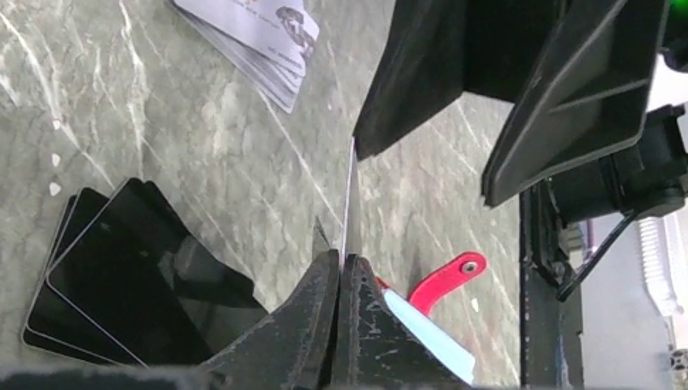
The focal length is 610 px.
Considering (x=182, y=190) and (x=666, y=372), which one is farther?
(x=666, y=372)

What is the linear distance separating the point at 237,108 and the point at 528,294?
13.03 inches

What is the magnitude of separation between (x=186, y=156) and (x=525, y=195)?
39.7 centimetres

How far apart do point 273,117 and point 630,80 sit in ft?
0.57

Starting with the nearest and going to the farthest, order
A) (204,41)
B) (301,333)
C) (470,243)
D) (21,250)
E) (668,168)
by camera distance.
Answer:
(301,333)
(21,250)
(204,41)
(470,243)
(668,168)

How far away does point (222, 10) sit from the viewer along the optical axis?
29.7cm

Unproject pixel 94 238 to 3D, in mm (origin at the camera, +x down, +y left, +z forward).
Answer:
(15, 87, 217)

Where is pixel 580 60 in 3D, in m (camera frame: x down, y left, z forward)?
(-0.046, -0.080, 0.203)

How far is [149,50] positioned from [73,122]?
0.177 ft

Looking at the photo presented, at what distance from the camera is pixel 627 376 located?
693 millimetres

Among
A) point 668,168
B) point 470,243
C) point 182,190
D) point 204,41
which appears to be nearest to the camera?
point 182,190

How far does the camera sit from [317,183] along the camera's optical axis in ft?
1.09

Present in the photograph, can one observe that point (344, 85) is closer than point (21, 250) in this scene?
No

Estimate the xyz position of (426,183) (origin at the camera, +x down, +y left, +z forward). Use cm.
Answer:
(-0.8, -5.8, 43.0)

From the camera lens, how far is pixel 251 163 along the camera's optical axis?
0.971 ft

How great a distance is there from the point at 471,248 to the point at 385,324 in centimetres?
37.1

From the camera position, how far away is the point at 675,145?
51.8cm

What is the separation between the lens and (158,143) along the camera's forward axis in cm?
25.4

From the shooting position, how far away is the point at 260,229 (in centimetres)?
28.8

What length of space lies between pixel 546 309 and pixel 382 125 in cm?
37.9

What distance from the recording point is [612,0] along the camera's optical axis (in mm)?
190

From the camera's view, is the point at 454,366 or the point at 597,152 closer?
the point at 597,152

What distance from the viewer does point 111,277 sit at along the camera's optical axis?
218mm
